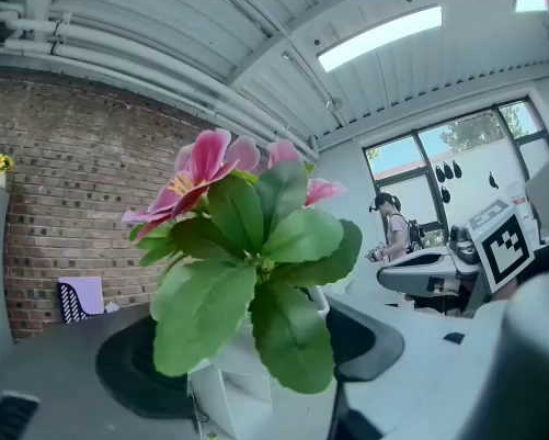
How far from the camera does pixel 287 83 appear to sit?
1603 mm

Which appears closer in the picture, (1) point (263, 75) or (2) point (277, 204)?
(2) point (277, 204)

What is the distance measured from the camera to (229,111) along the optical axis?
1.430 m

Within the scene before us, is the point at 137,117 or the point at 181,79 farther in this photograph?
the point at 181,79

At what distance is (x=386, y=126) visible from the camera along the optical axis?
2241 millimetres

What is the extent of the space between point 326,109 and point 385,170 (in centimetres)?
143.5

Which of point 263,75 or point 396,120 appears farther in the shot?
point 396,120

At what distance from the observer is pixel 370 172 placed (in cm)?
248.1

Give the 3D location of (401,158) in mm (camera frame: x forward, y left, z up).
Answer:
(2361, -2176, 1016)

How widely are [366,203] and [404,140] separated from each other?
1.375m

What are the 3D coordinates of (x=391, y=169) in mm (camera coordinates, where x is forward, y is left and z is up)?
(2459, -2010, 838)

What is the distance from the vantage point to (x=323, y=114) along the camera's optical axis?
224.1 centimetres

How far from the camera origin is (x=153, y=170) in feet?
3.373

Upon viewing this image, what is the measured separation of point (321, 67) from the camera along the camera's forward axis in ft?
4.612

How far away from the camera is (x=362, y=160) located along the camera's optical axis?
8.154ft

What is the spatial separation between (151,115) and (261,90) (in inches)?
49.06

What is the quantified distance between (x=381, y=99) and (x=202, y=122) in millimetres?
2549

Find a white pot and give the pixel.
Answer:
(233, 399)
